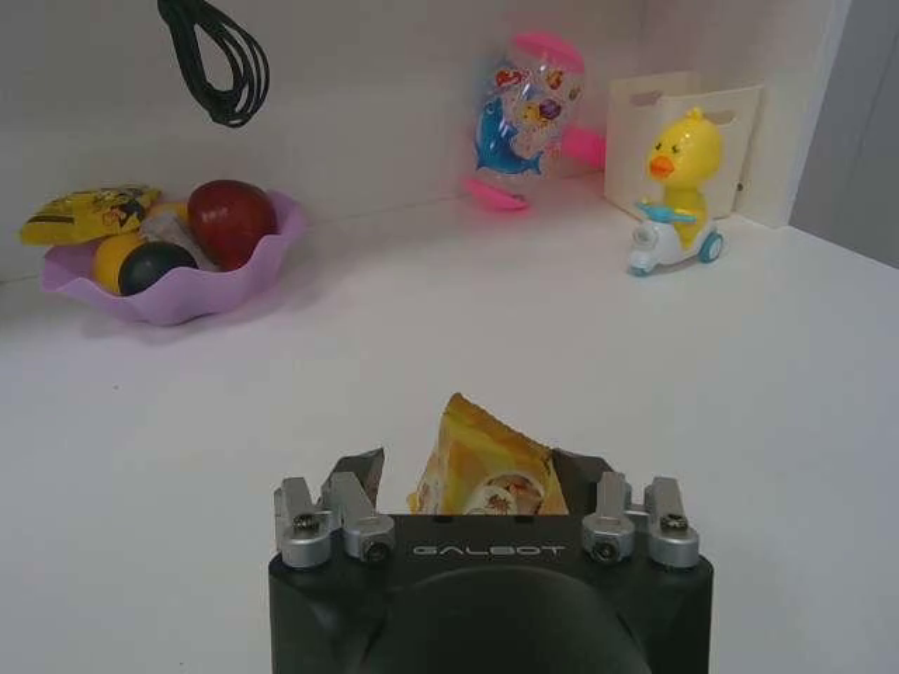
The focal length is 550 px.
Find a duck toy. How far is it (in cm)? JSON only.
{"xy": [676, 232], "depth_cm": 43.9}
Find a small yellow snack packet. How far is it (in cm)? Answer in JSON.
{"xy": [73, 218], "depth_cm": 46.2}
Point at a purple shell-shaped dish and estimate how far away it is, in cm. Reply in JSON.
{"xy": [186, 294], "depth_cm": 41.3}
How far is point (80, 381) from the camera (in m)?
0.39
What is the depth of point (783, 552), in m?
0.24
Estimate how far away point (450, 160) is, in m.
0.63
